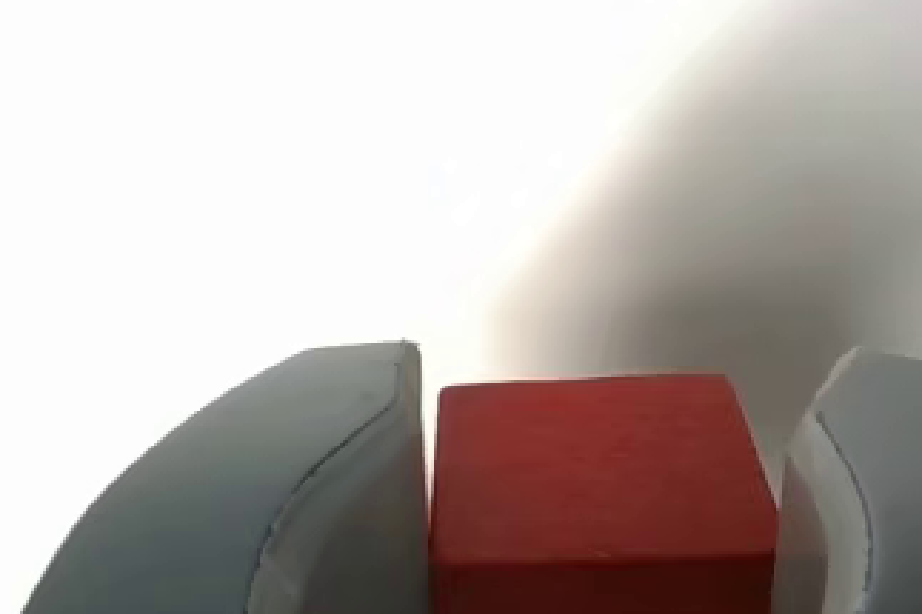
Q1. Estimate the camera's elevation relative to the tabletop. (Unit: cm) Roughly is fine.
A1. It's 24 centimeters up.

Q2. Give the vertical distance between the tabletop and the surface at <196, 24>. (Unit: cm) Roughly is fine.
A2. It's 0 centimeters up.

